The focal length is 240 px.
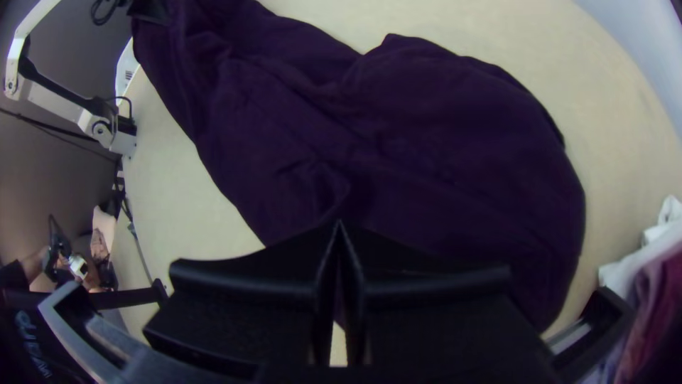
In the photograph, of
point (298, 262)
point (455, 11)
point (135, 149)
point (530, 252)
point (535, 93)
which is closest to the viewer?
point (298, 262)

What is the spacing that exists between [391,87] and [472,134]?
0.06 metres

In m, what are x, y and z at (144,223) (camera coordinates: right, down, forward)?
(-0.363, 0.112, 0.331)

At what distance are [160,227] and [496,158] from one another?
1.448 ft

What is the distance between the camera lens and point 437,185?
14.2 centimetres

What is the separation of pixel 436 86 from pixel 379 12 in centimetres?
15.0

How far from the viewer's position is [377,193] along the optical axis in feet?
0.53

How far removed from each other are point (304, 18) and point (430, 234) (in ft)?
0.92

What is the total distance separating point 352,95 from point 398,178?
64 mm

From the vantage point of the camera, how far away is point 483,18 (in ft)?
0.62

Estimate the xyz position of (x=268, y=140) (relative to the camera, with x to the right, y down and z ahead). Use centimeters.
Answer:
(-6.5, -2.0, 20.9)

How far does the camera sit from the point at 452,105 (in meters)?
0.14

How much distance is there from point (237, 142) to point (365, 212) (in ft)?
0.48

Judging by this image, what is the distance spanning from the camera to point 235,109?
0.23 meters

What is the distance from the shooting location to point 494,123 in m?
0.13

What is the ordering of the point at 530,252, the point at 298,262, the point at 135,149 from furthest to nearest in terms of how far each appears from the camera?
the point at 135,149 > the point at 530,252 > the point at 298,262

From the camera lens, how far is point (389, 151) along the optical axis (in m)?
0.16

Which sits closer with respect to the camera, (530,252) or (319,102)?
(530,252)

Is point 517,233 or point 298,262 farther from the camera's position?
point 517,233

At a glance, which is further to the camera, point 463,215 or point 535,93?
point 535,93

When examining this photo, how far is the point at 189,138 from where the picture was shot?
11.73 inches

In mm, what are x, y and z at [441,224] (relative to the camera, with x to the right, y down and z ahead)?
(61, 37, 137)

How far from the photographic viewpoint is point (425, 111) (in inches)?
5.75
